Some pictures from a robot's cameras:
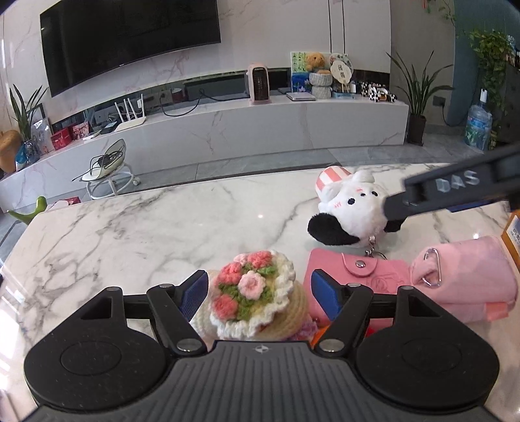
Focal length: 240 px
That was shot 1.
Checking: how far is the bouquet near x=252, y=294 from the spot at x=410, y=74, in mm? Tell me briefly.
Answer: Close to 2007 mm.
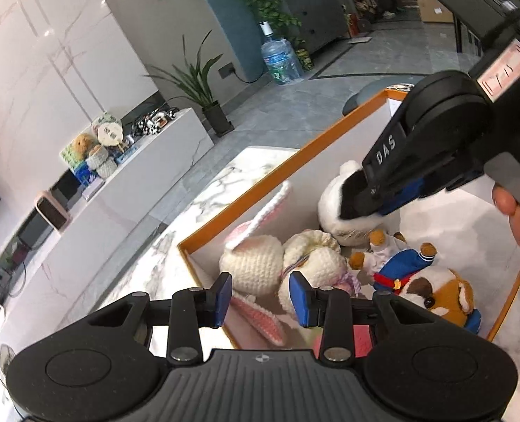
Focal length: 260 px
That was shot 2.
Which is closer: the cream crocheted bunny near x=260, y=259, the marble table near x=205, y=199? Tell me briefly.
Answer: Should be the cream crocheted bunny.
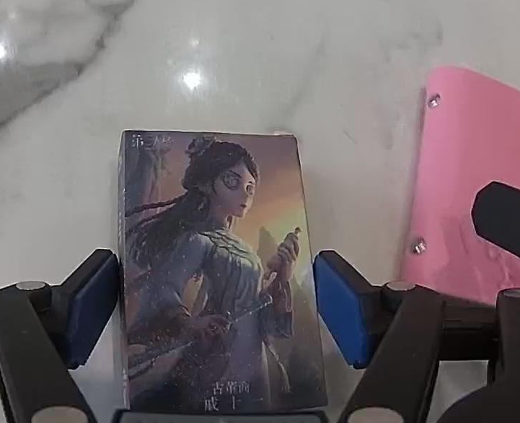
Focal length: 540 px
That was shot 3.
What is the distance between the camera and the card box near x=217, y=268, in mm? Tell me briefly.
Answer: Estimated at 140 mm.
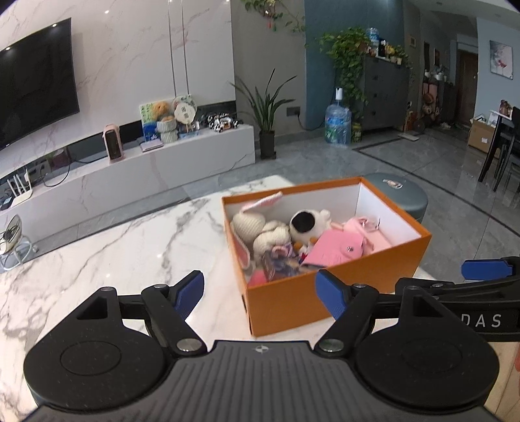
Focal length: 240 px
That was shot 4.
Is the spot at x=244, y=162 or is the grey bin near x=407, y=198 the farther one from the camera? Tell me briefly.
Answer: The spot at x=244, y=162, by depth.
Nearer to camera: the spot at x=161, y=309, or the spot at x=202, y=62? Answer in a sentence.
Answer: I'd say the spot at x=161, y=309.
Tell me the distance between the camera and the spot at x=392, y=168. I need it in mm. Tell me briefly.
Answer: Estimated at 1820 mm.
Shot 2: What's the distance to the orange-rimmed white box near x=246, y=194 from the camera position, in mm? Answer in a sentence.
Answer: The orange-rimmed white box near x=246, y=194 sits about 223 mm away.
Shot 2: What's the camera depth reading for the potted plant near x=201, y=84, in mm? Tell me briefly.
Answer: 1544 mm, roughly.
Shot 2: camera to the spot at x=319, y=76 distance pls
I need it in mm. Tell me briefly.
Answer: Close to 1872 mm.
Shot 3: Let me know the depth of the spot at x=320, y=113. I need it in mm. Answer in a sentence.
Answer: I'd say 212 mm.
